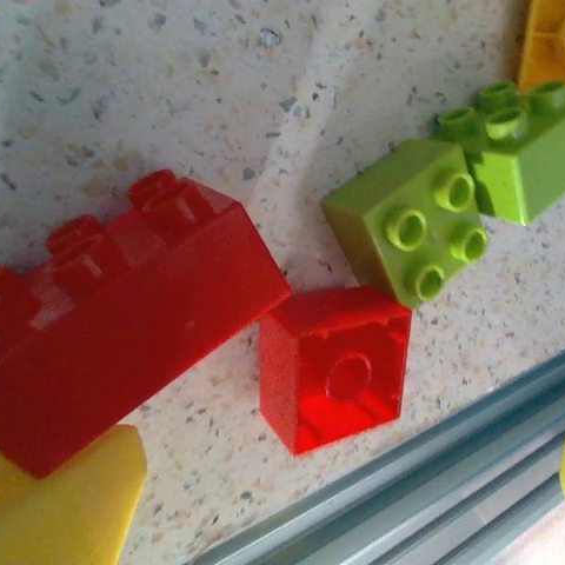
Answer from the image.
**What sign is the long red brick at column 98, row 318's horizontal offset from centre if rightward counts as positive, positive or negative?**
Negative

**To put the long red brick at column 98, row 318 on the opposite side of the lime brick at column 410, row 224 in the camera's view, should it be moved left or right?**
Right

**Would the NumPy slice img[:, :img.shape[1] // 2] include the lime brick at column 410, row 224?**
No

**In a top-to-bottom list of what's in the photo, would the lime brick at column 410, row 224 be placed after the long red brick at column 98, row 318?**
No

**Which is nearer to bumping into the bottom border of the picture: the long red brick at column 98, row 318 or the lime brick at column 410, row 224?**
The long red brick

